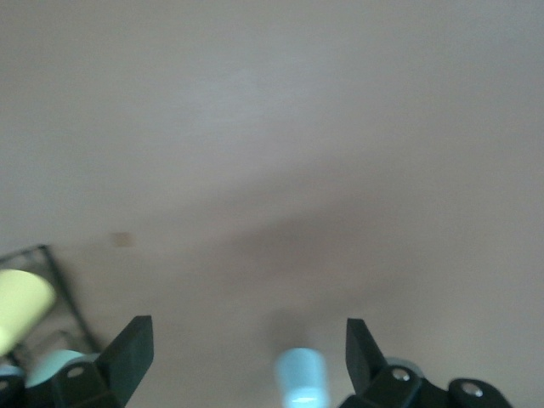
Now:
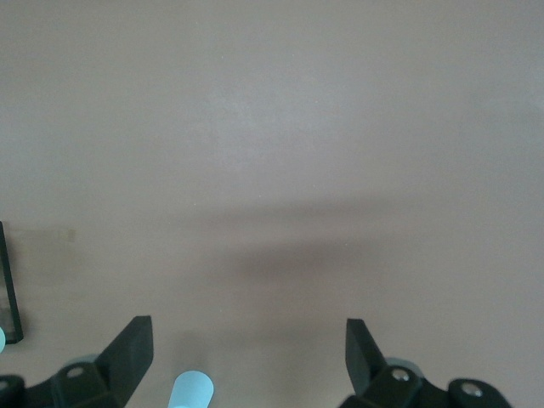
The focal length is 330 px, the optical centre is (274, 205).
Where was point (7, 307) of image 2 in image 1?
[78, 334]
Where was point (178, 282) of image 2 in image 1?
[256, 260]
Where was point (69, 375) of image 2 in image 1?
on the gripper
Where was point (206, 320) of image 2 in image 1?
[294, 292]
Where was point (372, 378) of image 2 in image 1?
on the gripper
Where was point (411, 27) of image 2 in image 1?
out of view
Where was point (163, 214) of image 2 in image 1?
[221, 189]
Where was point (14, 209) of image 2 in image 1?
[56, 226]
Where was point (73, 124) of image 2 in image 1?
[95, 113]
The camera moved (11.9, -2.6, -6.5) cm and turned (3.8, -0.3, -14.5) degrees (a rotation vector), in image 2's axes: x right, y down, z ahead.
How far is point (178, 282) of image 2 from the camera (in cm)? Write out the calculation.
Same point in image 1: (256, 260)
Lens distortion: small
With the camera's turn undone = (256, 260) rotated by (-3.8, 0.3, 14.5) degrees = (241, 276)
Disparity in x = 241 − 178 = 63 px
Pixels from centre = 241 − 274 = -33 px
Depth = (focal length × move right − pixels from centre × move ahead) / disparity = (330 × 11.9 − (-33) × (-6.5)) / 63 = (3927 − 214.5) / 63 = 3712.5 / 63 = 58.9 cm
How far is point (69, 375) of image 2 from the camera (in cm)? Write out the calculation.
Same point in image 1: it moves with the camera, so can't triangulate
Estimated depth ≈ 10.4 cm
